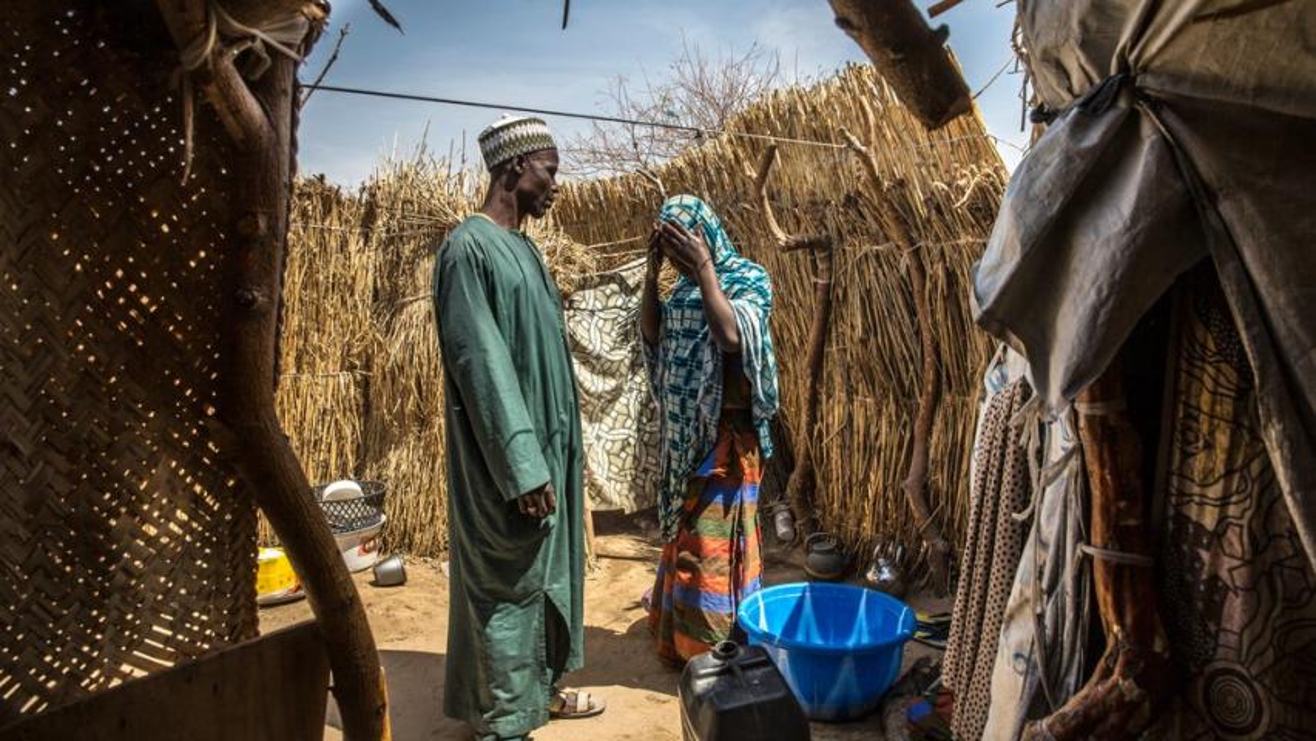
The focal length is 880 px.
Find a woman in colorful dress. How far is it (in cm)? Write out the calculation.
Location: (705, 423)
Edges: (705, 206), (705, 650)
Size in pixels = 650 − 206 = 444 px
Actual size ≈ 170.5 cm
Depth = focal length × actual size / size in pixels = 880 × 170.5 / 444 = 337.9 cm
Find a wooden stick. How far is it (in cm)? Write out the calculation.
Location: (924, 383)
Edges: (850, 133), (943, 592)
Size in pixels = √((943 − 850)² + (592 − 133)²) = 468 px
Actual size ≈ 209.9 cm
Depth = focal length × actual size / size in pixels = 880 × 209.9 / 468 = 394.7 cm
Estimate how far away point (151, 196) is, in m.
1.57
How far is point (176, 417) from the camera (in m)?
1.61
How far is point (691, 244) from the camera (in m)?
3.25
